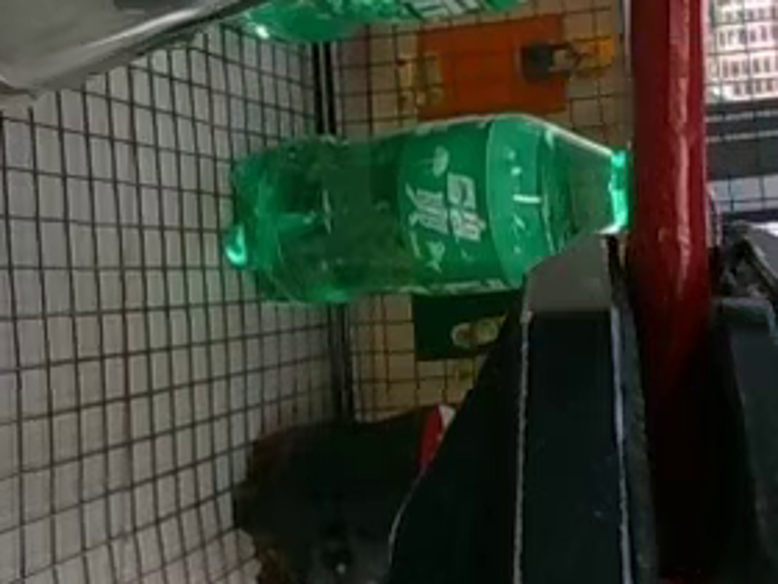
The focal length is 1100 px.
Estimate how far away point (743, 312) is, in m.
0.078
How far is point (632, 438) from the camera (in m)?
0.067
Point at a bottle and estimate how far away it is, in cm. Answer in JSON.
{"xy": [451, 207], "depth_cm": 35.9}
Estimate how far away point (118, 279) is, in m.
0.308
